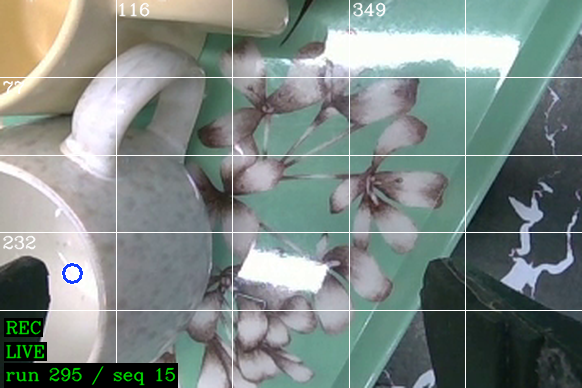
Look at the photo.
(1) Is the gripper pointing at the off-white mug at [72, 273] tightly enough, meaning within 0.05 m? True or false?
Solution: false
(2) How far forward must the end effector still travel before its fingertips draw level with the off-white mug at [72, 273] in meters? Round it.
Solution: approximately 0.06 m
